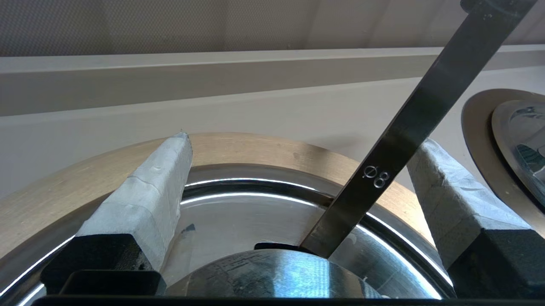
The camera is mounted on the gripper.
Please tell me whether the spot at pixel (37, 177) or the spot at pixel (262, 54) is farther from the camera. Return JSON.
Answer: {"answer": "spot at pixel (262, 54)"}
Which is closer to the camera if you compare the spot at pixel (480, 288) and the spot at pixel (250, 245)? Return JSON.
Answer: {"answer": "spot at pixel (480, 288)"}
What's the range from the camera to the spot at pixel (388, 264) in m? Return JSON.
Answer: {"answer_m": 0.149}
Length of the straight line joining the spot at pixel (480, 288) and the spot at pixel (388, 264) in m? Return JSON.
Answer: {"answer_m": 0.088}
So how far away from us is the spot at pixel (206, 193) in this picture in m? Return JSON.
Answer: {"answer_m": 0.153}
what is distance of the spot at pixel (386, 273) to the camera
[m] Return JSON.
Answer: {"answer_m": 0.145}
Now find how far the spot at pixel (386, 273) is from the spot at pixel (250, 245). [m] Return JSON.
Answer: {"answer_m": 0.074}
